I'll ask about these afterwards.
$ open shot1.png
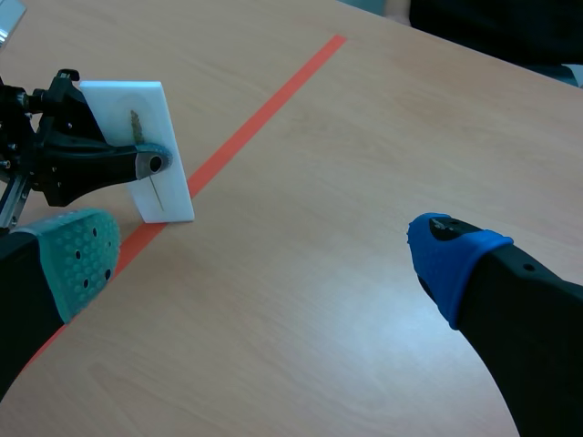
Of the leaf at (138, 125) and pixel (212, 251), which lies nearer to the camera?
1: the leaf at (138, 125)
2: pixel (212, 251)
1
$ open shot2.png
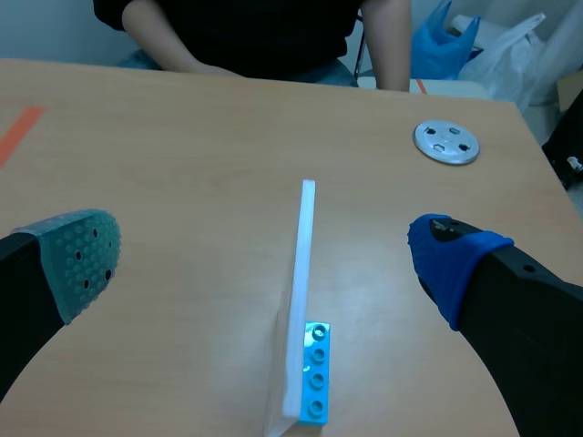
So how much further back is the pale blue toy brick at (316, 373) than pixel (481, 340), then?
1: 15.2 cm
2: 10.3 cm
1
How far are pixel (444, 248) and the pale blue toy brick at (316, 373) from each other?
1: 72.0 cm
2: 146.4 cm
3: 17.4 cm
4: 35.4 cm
3
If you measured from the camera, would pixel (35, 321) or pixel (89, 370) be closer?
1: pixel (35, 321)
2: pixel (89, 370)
1
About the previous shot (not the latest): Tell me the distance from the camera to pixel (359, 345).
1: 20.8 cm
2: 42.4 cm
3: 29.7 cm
3
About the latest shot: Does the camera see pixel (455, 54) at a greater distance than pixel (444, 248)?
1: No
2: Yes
2
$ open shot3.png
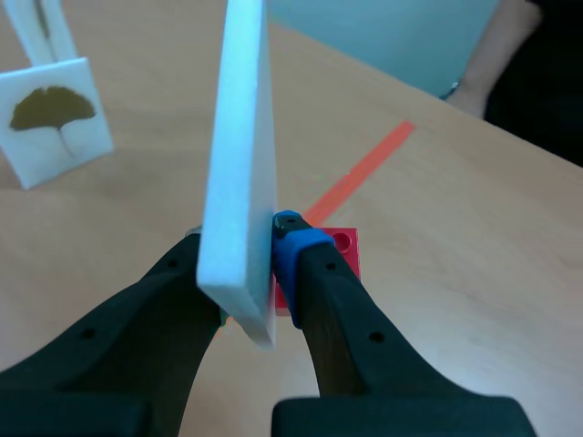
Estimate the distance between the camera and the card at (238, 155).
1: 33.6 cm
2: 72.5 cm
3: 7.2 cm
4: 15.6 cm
3
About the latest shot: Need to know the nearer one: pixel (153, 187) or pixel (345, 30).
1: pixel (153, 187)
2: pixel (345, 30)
1
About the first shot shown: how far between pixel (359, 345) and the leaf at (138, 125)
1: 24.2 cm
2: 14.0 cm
1
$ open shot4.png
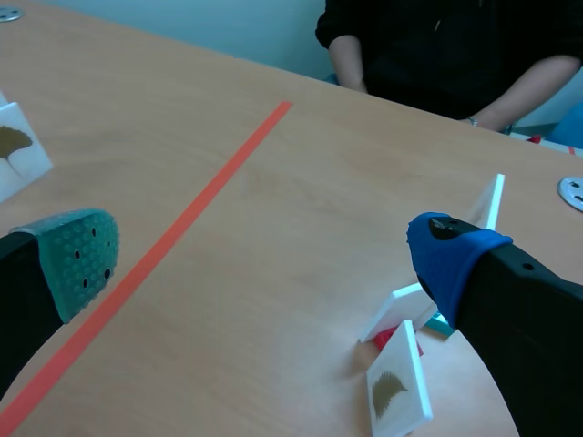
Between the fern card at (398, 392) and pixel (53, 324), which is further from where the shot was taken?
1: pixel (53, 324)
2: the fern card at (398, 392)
2
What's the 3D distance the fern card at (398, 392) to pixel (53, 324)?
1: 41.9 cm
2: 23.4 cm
2
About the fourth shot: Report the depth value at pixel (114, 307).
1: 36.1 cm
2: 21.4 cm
1
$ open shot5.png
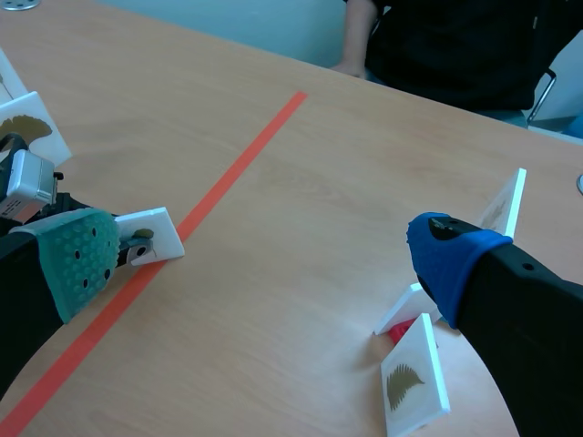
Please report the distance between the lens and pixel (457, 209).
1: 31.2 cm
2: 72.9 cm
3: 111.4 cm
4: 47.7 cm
4
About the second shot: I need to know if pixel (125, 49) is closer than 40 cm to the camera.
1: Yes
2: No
2
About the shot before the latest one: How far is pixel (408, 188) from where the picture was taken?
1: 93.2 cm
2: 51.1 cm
2
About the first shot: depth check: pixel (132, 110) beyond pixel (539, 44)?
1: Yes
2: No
2
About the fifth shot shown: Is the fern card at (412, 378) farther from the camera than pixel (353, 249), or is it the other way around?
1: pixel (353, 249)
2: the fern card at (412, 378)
1
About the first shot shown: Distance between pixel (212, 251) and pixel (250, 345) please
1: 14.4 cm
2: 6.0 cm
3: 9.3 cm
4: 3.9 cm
3
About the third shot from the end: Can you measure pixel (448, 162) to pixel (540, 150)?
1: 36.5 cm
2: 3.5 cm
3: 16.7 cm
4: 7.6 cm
3
